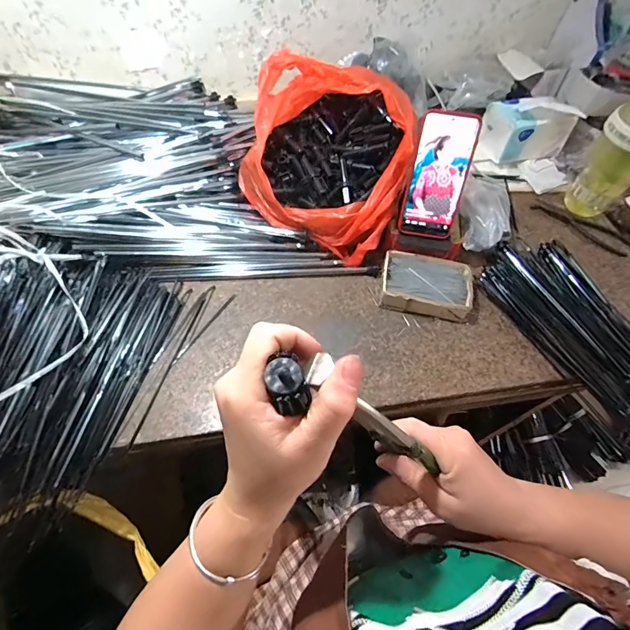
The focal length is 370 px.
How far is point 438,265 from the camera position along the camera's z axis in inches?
22.39

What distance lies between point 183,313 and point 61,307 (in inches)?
5.82

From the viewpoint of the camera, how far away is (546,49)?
2.509ft

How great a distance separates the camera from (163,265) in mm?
556

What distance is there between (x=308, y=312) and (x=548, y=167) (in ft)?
1.838

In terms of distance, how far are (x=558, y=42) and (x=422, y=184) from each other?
55.5 cm

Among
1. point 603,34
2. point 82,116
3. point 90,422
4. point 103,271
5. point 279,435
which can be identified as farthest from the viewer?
point 603,34

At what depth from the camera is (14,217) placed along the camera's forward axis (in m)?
0.504

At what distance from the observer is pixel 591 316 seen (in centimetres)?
54.1

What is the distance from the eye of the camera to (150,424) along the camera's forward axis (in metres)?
0.447

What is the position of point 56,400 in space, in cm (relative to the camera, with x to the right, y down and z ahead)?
(-30.4, 10.0, 43.2)

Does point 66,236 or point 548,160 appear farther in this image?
point 548,160

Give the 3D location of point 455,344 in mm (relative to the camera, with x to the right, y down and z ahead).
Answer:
(203, 42, 529)

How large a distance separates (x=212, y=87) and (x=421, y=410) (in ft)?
2.390

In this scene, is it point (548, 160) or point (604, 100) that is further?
point (548, 160)

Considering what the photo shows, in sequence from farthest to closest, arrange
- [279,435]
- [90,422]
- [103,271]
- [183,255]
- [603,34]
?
[603,34], [183,255], [103,271], [90,422], [279,435]

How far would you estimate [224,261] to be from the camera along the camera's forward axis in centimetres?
57.9

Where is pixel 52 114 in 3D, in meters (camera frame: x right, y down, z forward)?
(-0.452, -0.344, 0.631)

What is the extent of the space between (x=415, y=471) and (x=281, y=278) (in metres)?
0.372

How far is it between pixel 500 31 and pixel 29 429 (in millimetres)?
1043

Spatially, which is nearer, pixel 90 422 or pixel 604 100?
pixel 90 422

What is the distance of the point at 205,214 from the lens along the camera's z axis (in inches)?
23.81

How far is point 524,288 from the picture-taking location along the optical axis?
569 millimetres
